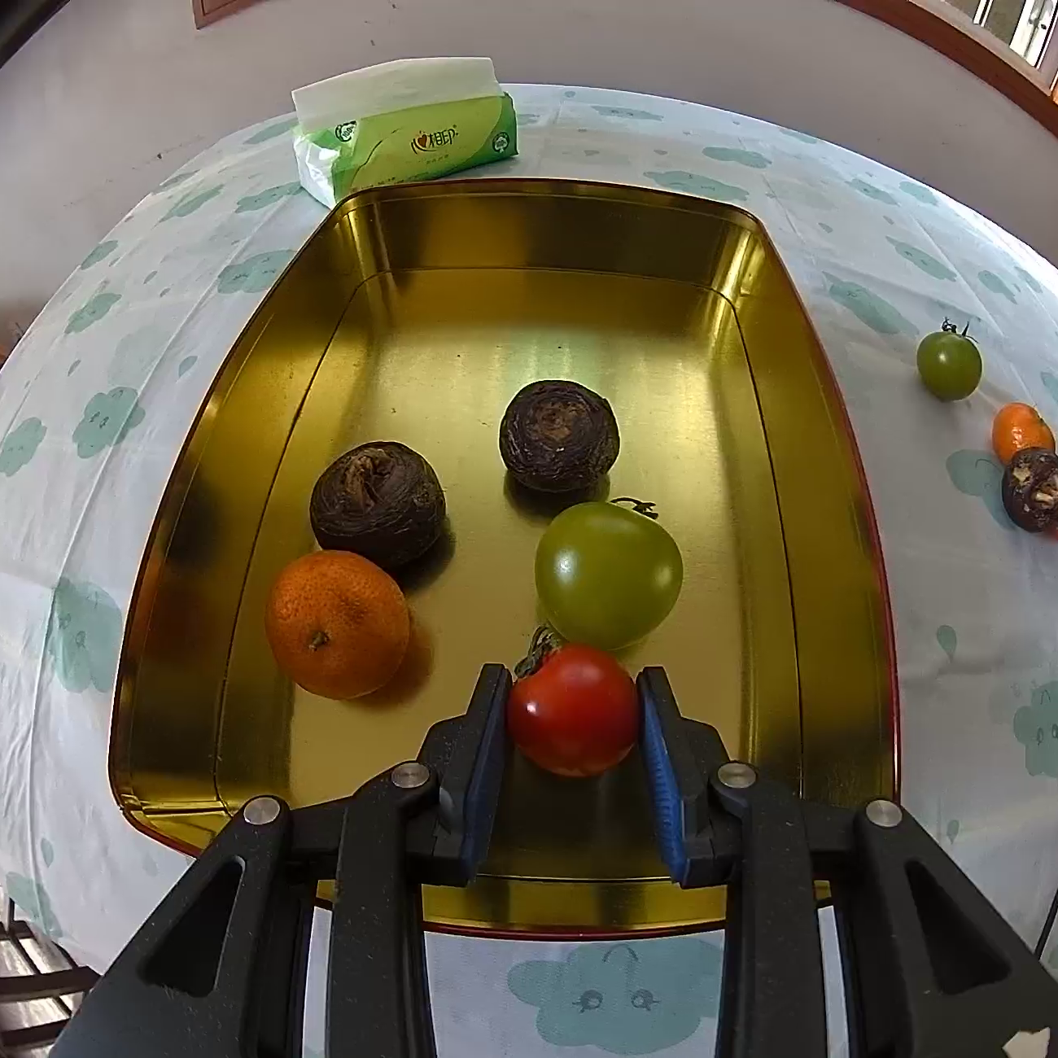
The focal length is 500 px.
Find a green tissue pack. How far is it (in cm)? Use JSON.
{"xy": [421, 133], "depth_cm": 21.2}
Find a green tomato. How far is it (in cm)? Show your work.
Pixel: (607, 570)
Edge pixels: (536, 557), (678, 593)
Apparent size = √((678 - 536)² + (593 - 557)²) = 146 px
Real size ≈ 3.6 cm
Depth = focal length · real size / apparent size = 500 · 3.6 / 146 = 12.3 cm
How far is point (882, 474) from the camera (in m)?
0.17
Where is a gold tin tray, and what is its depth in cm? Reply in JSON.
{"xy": [426, 299], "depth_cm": 19.4}
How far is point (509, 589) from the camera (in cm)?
14.5
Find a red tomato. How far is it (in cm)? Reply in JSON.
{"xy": [575, 714], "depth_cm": 10.2}
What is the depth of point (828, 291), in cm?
22.5
